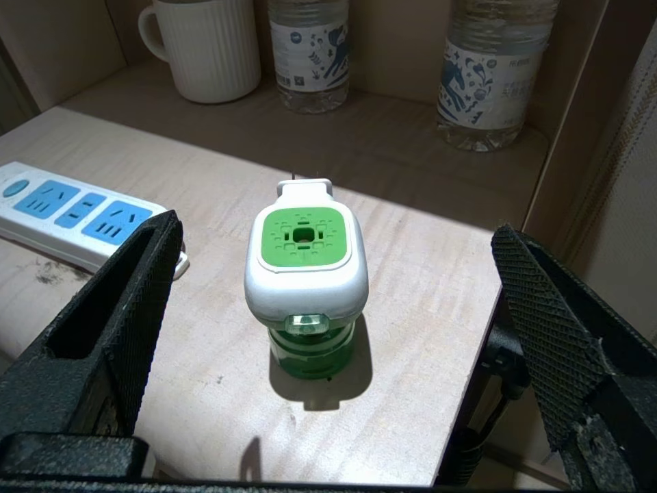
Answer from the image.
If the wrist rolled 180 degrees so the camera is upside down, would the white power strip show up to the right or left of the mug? right
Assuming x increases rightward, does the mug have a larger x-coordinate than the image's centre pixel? no
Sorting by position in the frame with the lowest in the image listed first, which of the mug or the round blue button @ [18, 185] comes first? the round blue button
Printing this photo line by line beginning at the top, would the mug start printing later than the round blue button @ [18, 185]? no
